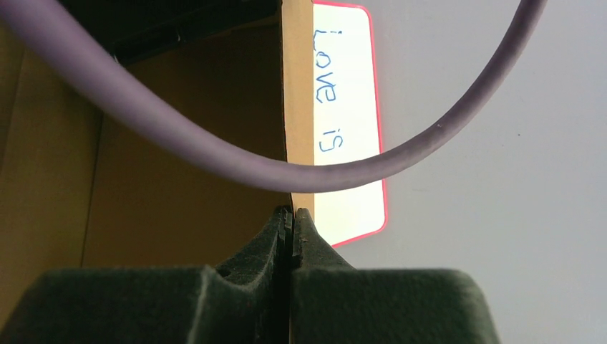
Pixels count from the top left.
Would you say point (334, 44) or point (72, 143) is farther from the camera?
Point (334, 44)
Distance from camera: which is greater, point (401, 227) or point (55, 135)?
Point (401, 227)
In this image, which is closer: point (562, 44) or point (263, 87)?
Point (263, 87)
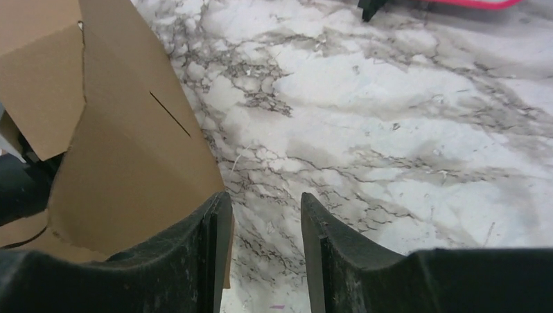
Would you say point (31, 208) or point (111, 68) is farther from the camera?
Point (31, 208)
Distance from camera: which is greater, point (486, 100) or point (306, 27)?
Point (306, 27)
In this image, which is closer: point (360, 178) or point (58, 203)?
Point (58, 203)
